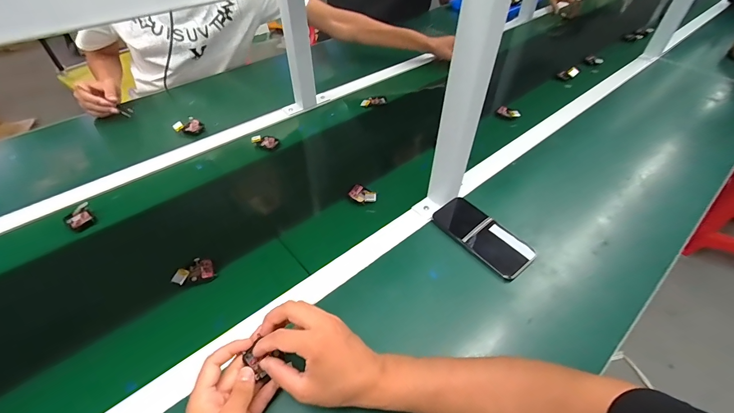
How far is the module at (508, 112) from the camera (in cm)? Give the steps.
Edge pixels: (497, 109), (520, 116)
Actual size ≈ 5.8 cm
Size in the image = √((520 - 497)² + (116 - 109)²) = 24 px
Focal length ≈ 340 px
Depth = focal length × actual size / size in the image = 340 × 5.8 / 24 = 82.2 cm
